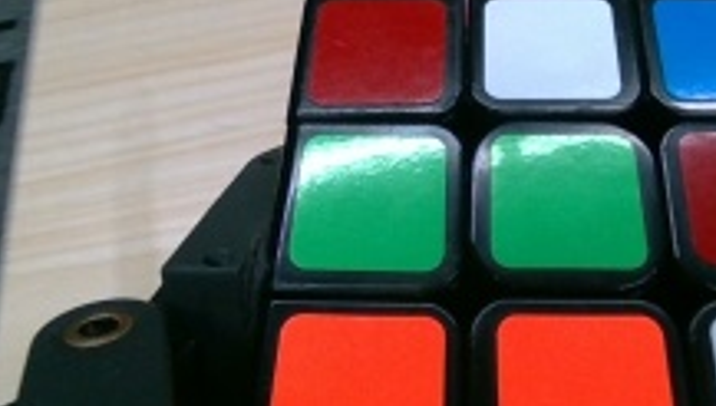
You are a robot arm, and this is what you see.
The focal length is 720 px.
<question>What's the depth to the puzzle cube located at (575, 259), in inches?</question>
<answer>2.3</answer>
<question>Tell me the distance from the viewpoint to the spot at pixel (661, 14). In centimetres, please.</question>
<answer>7.0</answer>
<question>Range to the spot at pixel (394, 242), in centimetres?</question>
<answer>6.2</answer>
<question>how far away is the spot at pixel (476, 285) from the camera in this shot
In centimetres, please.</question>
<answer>6.0</answer>
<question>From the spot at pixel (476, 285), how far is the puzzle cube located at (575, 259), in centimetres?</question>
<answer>0.9</answer>
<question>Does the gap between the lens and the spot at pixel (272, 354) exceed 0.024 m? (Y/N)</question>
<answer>Y.</answer>
